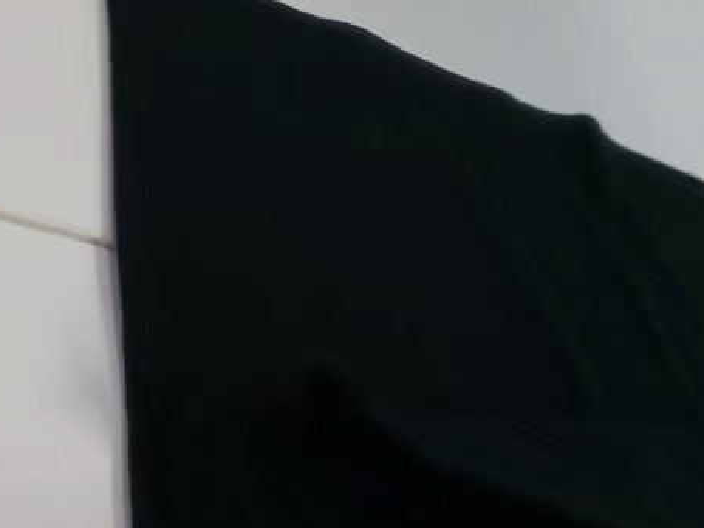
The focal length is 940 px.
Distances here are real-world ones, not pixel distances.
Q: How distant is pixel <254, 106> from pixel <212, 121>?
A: around 26 millimeters
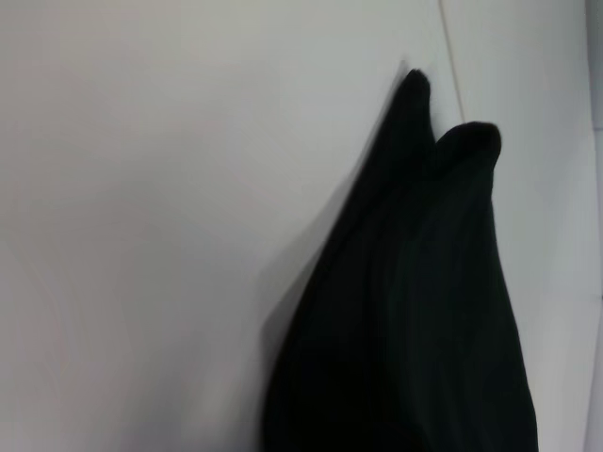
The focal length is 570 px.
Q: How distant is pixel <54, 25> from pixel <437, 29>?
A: around 227 millimeters
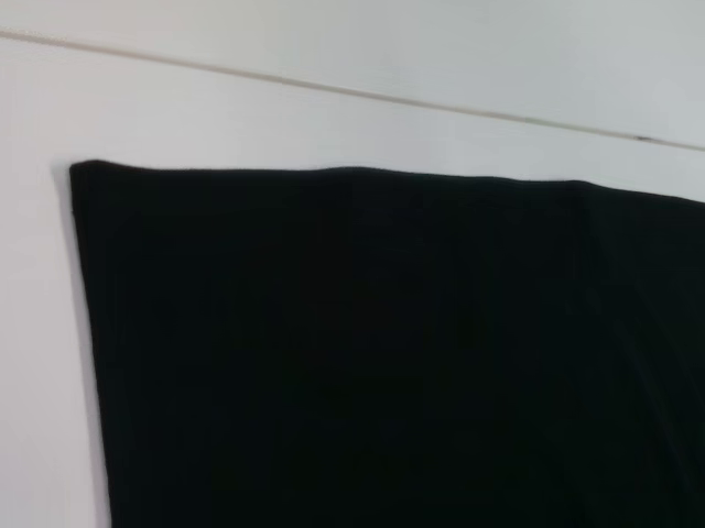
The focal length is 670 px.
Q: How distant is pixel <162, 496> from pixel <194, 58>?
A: around 187 millimeters
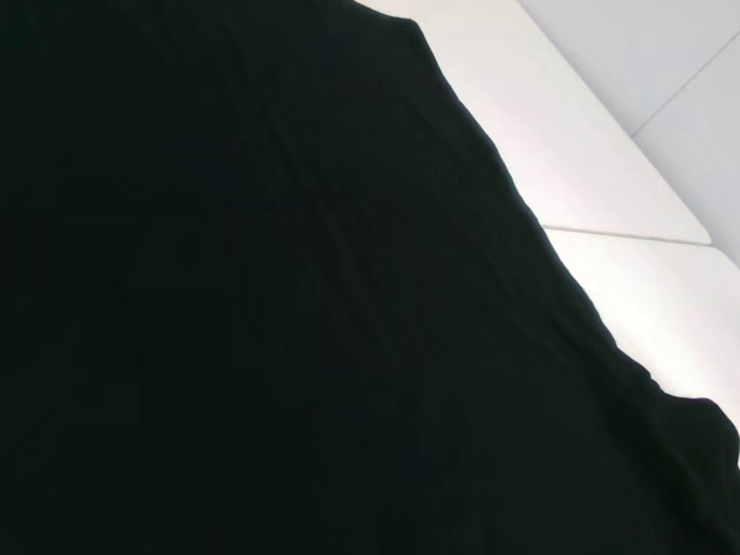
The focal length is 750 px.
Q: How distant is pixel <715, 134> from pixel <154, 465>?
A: around 791 millimeters
